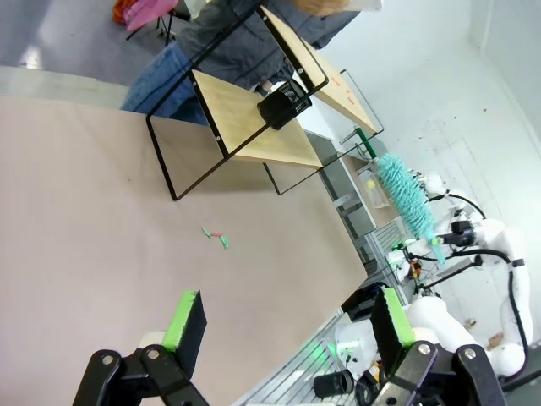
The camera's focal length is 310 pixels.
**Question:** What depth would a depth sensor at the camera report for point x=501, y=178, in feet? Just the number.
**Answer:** 8.9

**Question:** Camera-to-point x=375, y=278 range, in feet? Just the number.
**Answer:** 6.7

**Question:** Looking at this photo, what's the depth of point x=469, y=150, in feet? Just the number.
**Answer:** 9.6

